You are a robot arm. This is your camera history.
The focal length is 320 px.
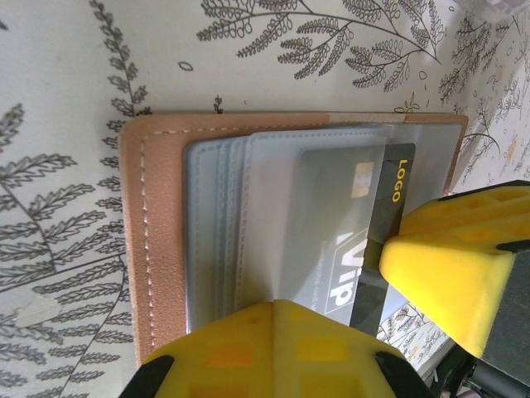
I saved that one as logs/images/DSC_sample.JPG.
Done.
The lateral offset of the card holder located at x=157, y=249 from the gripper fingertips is 26 mm left.
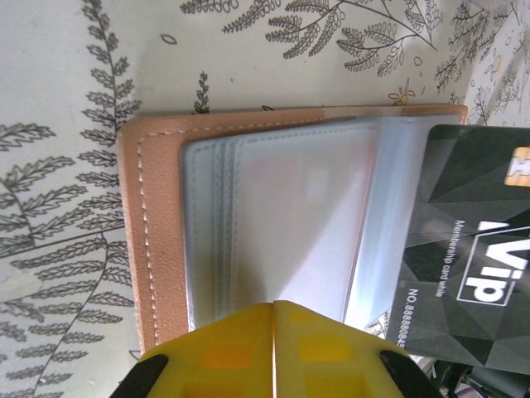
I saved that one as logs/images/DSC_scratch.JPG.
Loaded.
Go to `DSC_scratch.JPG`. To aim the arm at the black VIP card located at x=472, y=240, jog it 72 mm right and 8 mm up.
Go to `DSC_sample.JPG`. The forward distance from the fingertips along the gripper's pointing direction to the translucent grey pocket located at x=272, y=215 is 5 mm.
